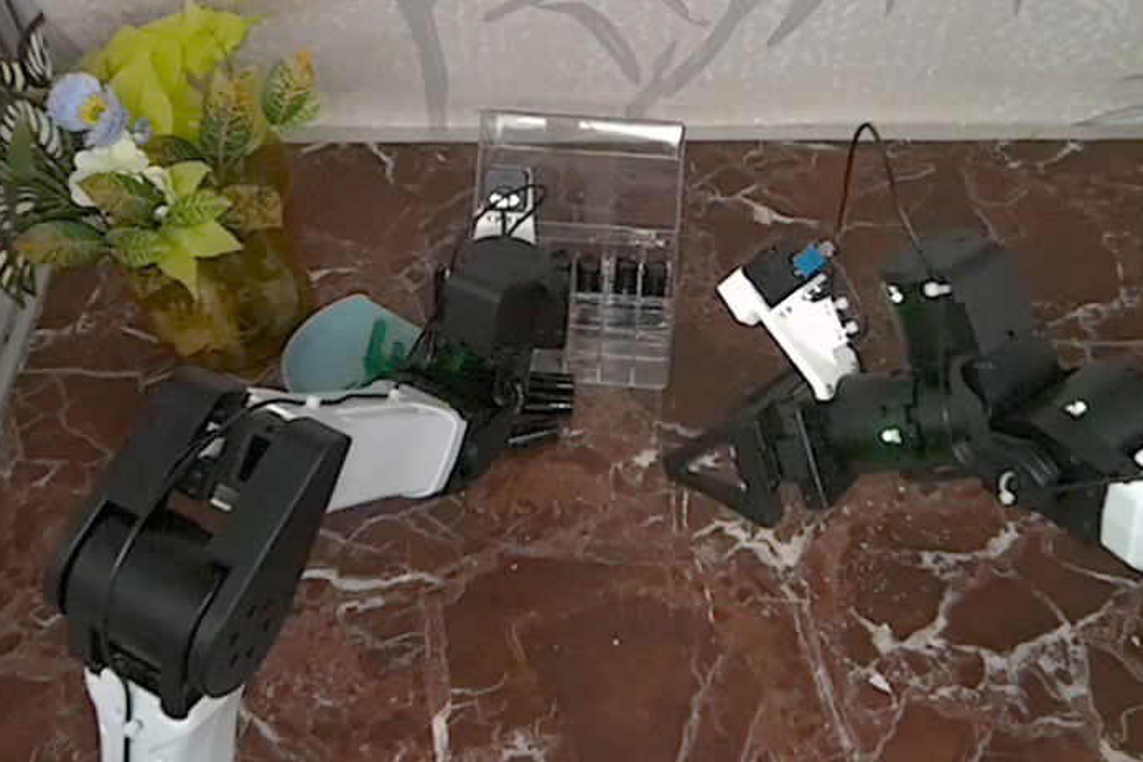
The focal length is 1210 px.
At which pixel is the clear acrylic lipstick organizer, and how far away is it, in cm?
(615, 211), 117.2 cm
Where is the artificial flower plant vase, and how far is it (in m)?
(153, 153), 0.905 m
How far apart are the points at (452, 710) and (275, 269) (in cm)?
42.2
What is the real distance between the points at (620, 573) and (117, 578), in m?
0.48
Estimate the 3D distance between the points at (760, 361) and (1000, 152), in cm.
36.8
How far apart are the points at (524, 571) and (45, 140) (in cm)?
48.7
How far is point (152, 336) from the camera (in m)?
1.06
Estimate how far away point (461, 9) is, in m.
1.16
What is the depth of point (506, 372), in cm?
81.2
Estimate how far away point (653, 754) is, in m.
0.85
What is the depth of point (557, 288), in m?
0.90
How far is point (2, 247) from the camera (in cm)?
84.5
